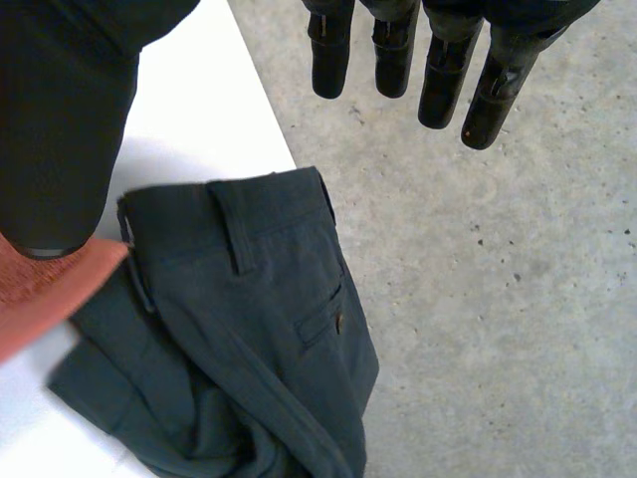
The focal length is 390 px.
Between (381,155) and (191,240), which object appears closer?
(191,240)

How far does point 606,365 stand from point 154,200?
0.666 metres

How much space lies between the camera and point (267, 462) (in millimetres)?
178

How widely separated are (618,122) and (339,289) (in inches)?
16.72

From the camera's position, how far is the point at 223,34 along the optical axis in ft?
1.518

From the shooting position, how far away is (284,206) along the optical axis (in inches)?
10.62

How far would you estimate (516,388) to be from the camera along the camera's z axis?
613 mm

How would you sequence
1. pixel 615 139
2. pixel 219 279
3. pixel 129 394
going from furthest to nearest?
pixel 615 139 > pixel 219 279 > pixel 129 394

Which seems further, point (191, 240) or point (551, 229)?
point (551, 229)

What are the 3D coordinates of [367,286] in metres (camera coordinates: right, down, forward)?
(0.082, 0.078, 0.610)

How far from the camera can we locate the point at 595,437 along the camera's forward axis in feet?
1.999

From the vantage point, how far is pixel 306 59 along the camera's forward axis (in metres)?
0.521

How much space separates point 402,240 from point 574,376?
334mm

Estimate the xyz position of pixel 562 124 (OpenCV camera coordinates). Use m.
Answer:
(0.308, -0.138, 0.482)

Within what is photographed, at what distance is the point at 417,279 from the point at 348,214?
14.2 cm

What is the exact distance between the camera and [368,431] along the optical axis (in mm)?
705

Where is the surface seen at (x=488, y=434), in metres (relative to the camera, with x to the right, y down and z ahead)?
(0.290, 0.334, 0.652)

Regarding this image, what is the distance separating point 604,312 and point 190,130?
588mm

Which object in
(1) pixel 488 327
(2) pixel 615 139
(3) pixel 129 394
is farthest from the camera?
(1) pixel 488 327

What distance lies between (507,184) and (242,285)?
435 millimetres

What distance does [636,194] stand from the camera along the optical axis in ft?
1.607

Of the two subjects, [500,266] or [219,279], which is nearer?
[219,279]

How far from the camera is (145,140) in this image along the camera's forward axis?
260 millimetres
